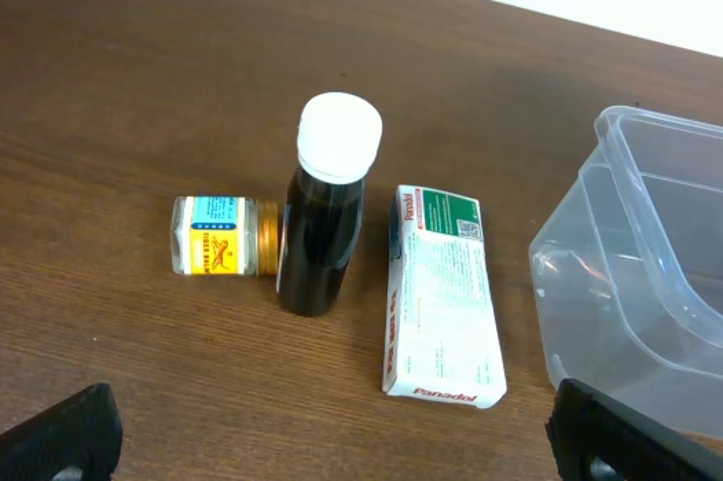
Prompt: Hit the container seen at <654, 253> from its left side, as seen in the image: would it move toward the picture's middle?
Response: No.

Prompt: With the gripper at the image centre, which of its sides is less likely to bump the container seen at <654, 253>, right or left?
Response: Left.

